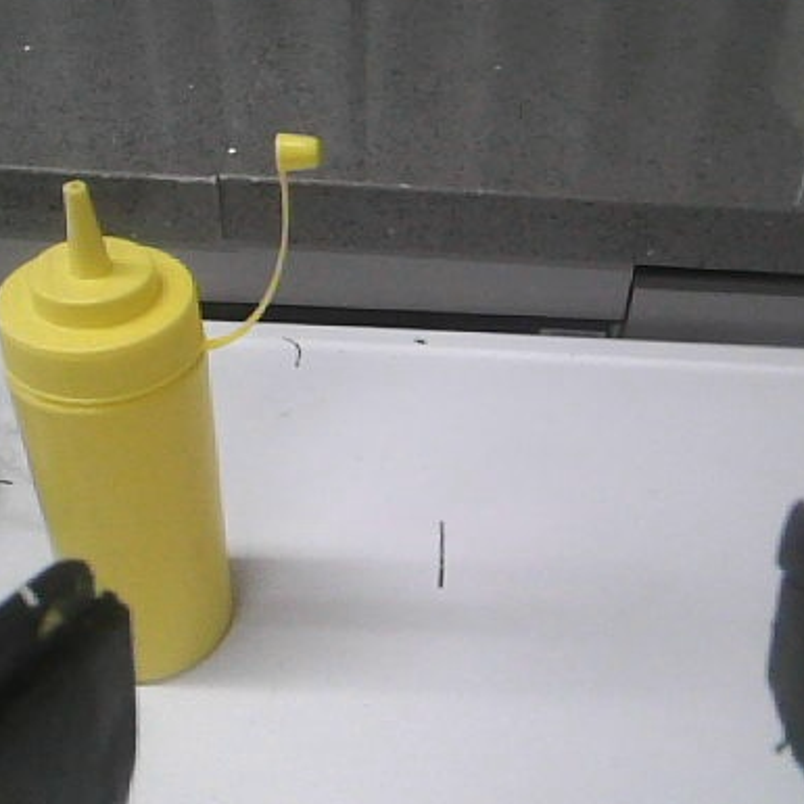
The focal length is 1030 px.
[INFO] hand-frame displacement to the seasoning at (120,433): 0.098 m to the left, then 0.066 m down, then 0.190 m forward.
